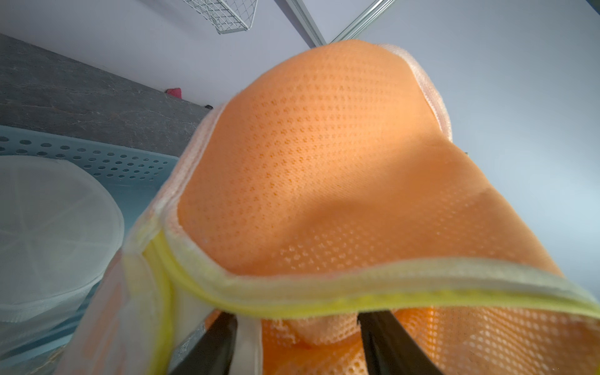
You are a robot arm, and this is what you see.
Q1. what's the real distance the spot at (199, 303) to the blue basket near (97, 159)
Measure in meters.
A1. 0.341 m

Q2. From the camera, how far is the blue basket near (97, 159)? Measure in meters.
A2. 0.293 m

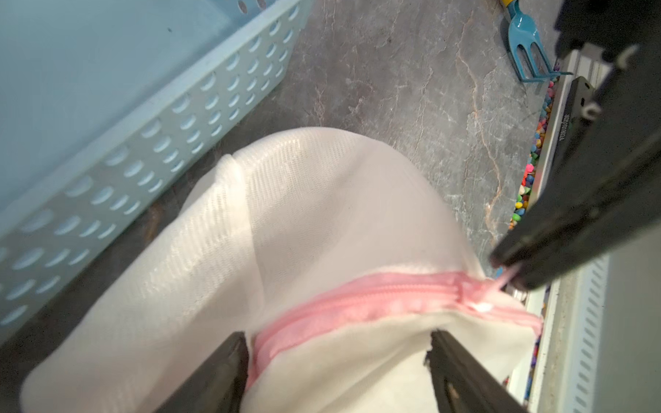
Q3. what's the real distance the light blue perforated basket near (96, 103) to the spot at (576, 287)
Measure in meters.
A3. 0.453 m

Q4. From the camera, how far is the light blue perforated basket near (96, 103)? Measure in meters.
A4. 0.153 m

